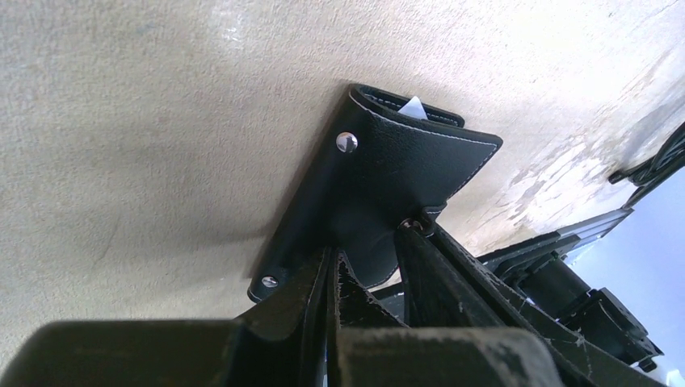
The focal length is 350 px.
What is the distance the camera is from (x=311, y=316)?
79 mm

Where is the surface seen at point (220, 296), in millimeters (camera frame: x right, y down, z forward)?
(-59, 46, 160)

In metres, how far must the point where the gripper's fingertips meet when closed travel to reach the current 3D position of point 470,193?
0.11

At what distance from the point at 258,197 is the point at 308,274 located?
0.122 ft

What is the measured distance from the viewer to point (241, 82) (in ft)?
0.30

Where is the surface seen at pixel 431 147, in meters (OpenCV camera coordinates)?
(0.031, -0.018, 0.129)

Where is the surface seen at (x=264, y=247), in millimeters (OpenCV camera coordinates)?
(-36, 22, 150)

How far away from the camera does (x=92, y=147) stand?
0.277 feet

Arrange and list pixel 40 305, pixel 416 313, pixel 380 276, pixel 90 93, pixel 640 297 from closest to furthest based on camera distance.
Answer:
pixel 90 93
pixel 40 305
pixel 416 313
pixel 380 276
pixel 640 297

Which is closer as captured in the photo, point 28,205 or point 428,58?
point 28,205

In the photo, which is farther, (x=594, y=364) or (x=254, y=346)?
(x=594, y=364)

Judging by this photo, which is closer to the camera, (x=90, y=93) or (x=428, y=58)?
(x=90, y=93)

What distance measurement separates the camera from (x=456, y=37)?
0.392 feet

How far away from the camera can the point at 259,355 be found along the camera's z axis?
0.135 feet

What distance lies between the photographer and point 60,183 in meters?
0.09

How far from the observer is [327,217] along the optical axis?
134 mm

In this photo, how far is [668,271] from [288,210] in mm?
711

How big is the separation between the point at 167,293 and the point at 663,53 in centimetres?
30.9

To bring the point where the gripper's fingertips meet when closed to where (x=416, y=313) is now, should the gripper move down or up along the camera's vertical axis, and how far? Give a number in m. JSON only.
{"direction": "down", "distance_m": 0.028}

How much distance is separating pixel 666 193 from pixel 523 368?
0.73 metres

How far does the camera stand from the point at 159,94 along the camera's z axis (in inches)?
3.30

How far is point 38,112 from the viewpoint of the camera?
0.243ft

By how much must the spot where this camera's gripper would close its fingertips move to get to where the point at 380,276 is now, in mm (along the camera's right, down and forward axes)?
(26, 20, 42)

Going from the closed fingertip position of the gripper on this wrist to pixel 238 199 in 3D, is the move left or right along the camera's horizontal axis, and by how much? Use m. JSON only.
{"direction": "left", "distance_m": 0.030}

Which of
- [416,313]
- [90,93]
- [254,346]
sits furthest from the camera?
[416,313]

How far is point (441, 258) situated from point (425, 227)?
0.055 feet
